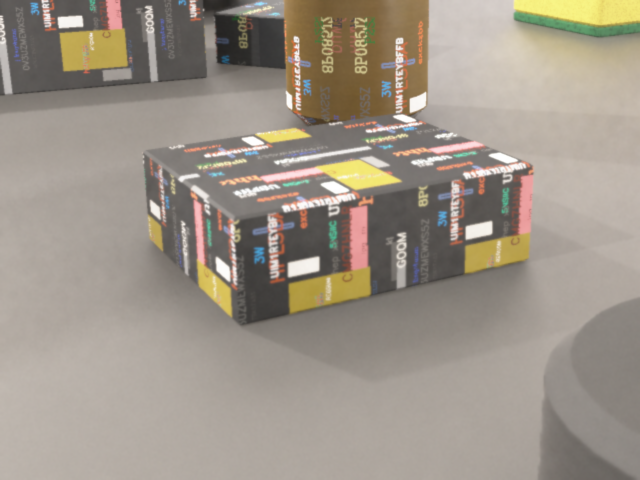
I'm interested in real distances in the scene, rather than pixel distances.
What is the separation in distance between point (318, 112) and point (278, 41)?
0.460 feet

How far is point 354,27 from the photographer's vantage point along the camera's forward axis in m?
0.426

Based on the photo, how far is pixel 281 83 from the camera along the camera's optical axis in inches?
21.30

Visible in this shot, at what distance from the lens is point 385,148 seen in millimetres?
312

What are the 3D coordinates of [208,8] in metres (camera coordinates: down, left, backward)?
(-0.173, 0.083, -0.781)

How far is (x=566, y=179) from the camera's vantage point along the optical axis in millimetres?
377

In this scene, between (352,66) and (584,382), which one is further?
(352,66)

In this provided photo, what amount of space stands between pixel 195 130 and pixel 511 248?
0.196 m

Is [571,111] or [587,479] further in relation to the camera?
[571,111]

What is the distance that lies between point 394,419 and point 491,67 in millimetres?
379

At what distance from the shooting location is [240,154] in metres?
0.309

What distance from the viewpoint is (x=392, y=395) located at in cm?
23.2

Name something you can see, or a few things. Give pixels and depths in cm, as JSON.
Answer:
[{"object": "box", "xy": [334, 212], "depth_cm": 26.9}]

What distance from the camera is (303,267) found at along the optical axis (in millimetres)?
269

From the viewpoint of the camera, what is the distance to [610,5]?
0.642 m

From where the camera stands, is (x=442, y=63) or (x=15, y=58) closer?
(x=15, y=58)

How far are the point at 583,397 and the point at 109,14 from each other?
422mm

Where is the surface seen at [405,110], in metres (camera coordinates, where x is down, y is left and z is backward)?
(-0.055, -0.036, -0.445)
